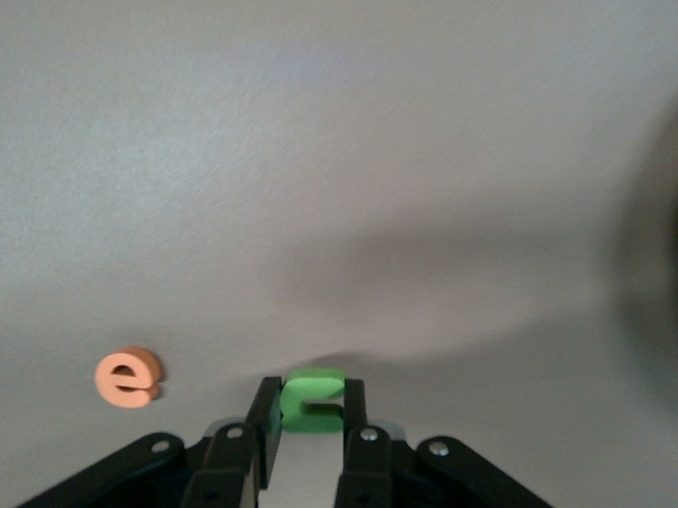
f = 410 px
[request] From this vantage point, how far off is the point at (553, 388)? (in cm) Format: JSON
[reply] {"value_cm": 17.8}
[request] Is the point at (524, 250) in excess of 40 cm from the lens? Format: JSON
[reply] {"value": false}
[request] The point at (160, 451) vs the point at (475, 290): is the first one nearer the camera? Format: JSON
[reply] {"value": true}
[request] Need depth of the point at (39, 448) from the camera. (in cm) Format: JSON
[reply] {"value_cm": 19.1}
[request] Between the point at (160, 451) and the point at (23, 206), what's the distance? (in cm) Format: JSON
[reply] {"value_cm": 13.3}
